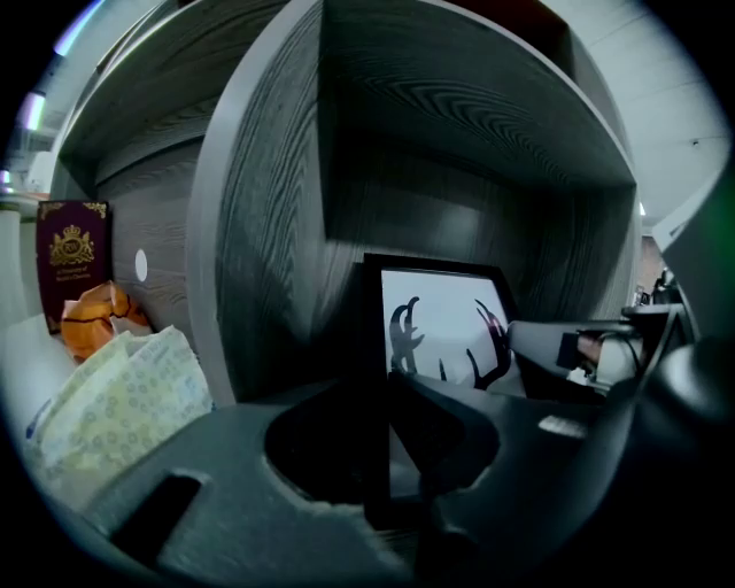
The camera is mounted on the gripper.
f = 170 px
point [473, 370] depth value - 4.7 inches.
point [422, 300] depth value - 5.3 inches.
point [393, 333] depth value - 4.9 inches.
point [474, 209] depth value - 6.3 inches.
